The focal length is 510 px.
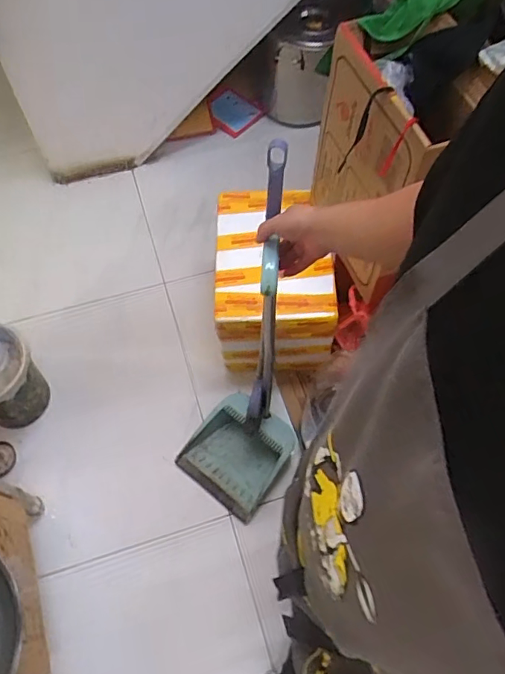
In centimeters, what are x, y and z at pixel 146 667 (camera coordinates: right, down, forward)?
(-24.8, 77.3, 118.4)

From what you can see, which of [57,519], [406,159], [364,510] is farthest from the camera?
[57,519]

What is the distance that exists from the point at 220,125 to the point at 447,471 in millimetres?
1911

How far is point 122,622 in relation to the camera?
4.011 ft

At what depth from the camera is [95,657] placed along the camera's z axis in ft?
3.877

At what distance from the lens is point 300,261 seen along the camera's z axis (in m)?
0.741

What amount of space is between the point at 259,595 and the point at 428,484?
46.02 inches

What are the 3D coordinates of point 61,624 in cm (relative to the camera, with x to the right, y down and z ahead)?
(-45.6, 68.5, 120.8)

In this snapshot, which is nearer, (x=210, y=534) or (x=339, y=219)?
(x=339, y=219)

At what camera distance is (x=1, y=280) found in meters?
1.893

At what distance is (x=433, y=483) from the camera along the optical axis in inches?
10.24

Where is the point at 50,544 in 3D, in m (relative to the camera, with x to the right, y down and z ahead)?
(-0.550, 0.565, 1.378)

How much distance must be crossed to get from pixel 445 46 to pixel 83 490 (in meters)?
1.365

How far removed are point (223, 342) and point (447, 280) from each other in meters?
1.121

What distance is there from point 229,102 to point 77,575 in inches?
64.29

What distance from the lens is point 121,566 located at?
4.186 feet

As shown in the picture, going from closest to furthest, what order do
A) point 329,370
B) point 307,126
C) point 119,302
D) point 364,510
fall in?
point 364,510, point 329,370, point 119,302, point 307,126

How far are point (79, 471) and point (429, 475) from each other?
1.346 meters

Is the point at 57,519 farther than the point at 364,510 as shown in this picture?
Yes

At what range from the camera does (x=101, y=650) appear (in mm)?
1191

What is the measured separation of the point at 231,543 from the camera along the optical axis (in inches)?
52.25

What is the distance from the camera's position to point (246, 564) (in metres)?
1.315

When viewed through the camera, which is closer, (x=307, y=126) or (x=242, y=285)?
(x=242, y=285)
